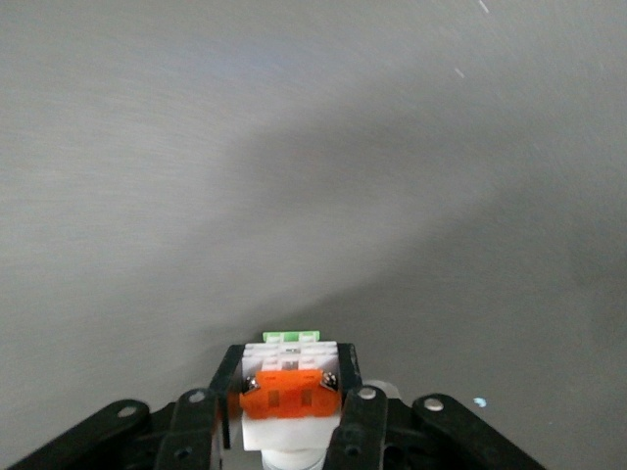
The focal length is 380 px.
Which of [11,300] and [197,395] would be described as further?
[11,300]

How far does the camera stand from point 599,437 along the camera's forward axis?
197mm

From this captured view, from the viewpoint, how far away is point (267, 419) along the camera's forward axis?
5.45 inches

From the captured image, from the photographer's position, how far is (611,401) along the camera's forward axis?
192 mm

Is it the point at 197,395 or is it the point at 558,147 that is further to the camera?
the point at 558,147

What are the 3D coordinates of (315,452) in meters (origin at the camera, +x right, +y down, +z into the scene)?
(0.000, 0.084, 0.148)

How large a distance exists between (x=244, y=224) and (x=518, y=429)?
0.567 ft

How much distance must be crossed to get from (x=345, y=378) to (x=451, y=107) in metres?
0.113

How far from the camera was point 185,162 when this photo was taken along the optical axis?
0.152 m

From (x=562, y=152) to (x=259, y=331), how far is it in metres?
0.153

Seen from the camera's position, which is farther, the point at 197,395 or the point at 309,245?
the point at 309,245

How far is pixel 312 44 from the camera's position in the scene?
0.472 feet

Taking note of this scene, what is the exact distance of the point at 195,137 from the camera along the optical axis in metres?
0.150

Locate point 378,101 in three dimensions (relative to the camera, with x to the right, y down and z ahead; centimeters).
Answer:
(2.5, -5.5, 15.0)

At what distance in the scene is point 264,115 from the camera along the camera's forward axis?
149 millimetres

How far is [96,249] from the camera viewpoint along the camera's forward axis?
158mm

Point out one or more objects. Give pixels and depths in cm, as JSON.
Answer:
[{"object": "orange-red block", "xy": [291, 392], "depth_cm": 13.6}]

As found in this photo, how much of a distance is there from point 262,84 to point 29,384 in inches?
6.63
